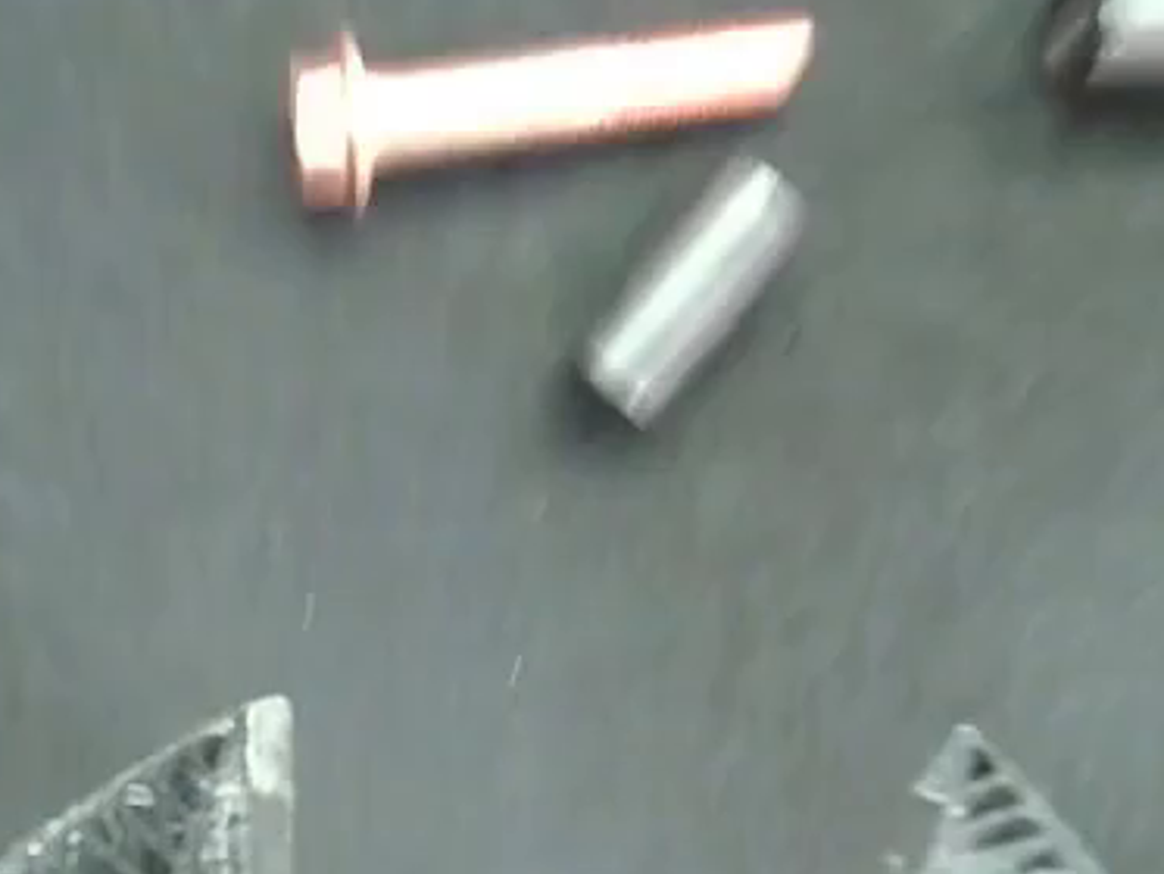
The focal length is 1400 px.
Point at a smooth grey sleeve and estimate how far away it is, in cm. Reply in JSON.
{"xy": [694, 291], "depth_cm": 21.0}
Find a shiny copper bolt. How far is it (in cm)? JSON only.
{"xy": [550, 95], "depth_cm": 21.2}
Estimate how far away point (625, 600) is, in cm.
22.4
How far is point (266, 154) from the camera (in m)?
0.217
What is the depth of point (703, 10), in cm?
21.6
